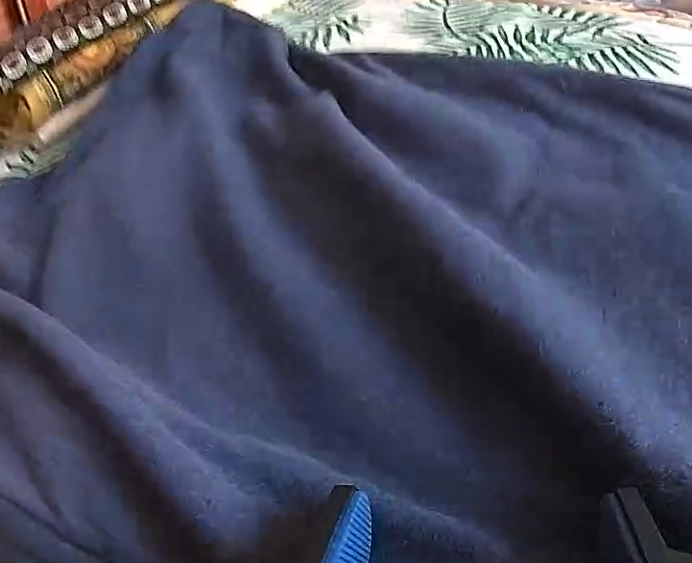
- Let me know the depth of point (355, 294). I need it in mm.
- around 166 mm
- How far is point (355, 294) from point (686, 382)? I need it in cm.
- around 9.1 cm
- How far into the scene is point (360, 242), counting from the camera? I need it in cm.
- around 17.6 cm
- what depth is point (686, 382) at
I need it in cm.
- around 12.1 cm
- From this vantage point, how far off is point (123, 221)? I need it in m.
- around 0.214 m
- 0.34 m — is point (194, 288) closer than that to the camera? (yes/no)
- yes
